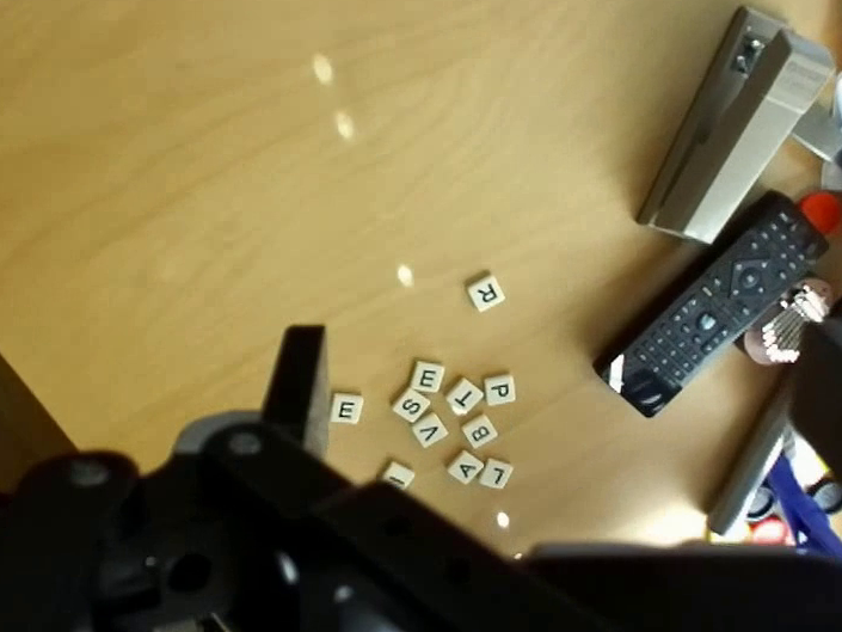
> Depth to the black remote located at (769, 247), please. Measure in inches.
21.6
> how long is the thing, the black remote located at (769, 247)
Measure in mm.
161
